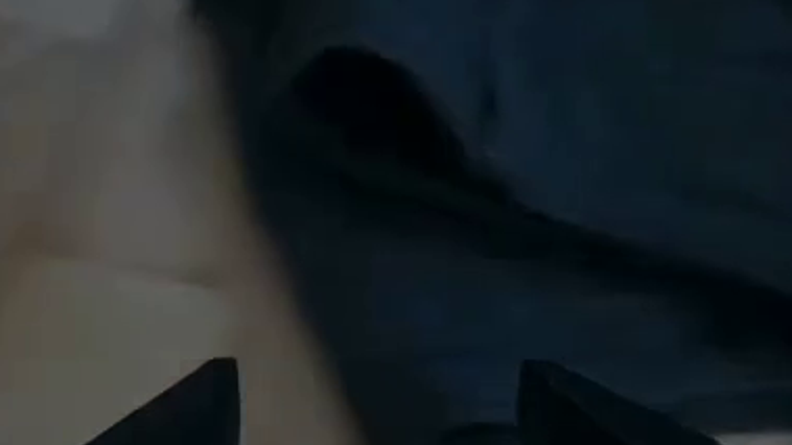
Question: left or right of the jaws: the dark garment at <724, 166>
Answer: right

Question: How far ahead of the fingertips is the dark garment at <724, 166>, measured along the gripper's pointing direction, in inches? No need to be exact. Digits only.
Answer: 3

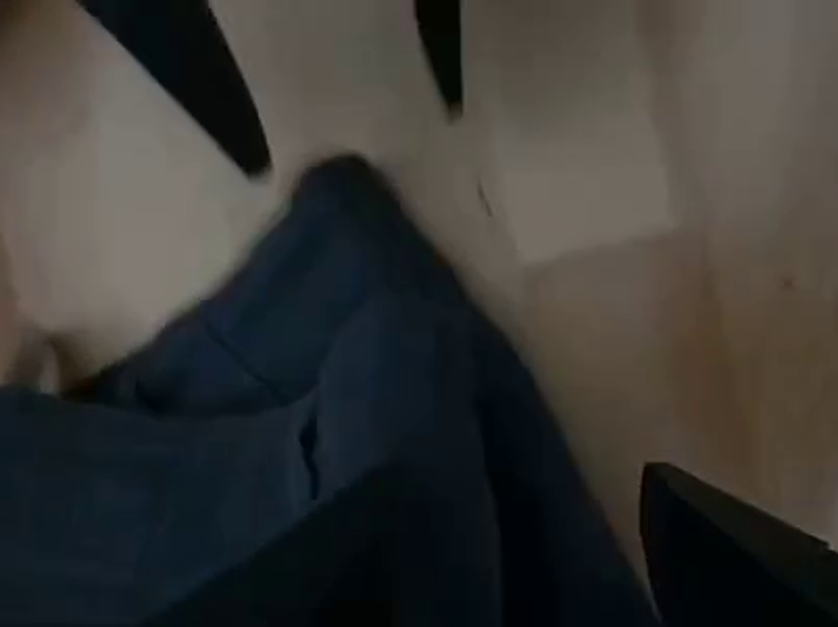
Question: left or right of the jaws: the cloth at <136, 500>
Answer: left

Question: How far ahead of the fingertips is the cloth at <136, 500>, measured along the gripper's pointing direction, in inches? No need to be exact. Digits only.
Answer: 3

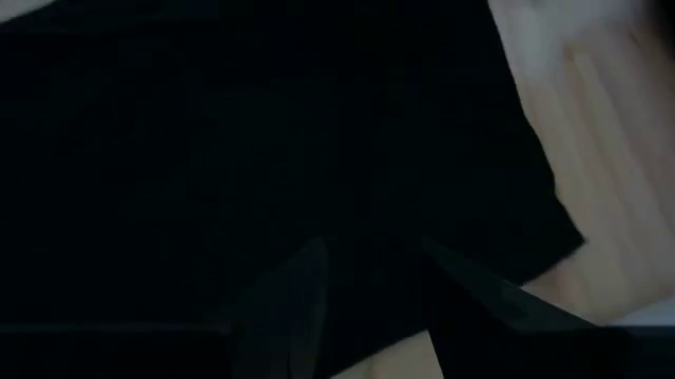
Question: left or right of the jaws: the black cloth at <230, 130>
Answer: left

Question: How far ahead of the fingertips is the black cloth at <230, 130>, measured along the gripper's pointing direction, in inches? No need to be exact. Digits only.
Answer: 6

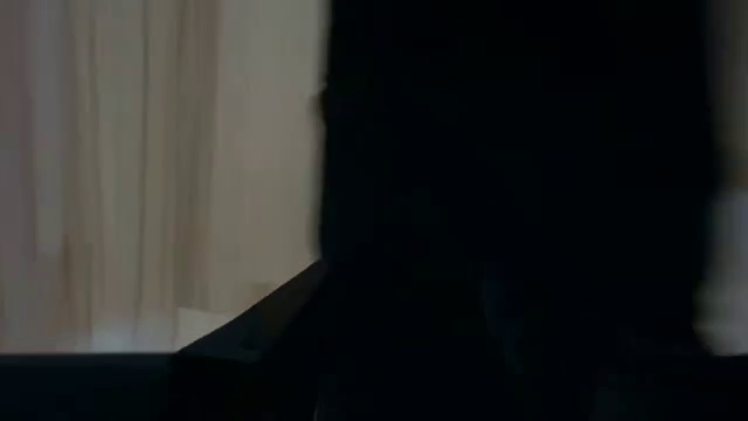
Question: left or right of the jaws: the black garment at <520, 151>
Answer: right

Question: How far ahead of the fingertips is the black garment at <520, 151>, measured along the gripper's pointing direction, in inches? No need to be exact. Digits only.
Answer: 3

